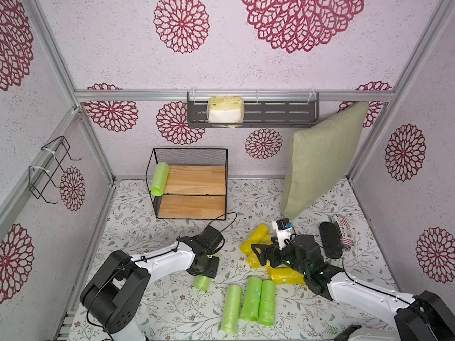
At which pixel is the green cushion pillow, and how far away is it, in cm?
(322, 151), 85.9 cm
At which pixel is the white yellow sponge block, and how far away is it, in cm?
(222, 110), 92.4 cm
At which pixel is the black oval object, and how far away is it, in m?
(332, 229), 1.033 m
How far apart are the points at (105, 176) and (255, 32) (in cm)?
89.5
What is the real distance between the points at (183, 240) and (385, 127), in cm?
94.0
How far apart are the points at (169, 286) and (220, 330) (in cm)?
23.0
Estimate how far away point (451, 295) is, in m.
0.748
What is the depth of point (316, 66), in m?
0.888
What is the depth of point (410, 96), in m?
0.908
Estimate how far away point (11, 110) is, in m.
0.681
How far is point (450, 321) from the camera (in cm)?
44.2
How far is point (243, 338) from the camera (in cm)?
79.3
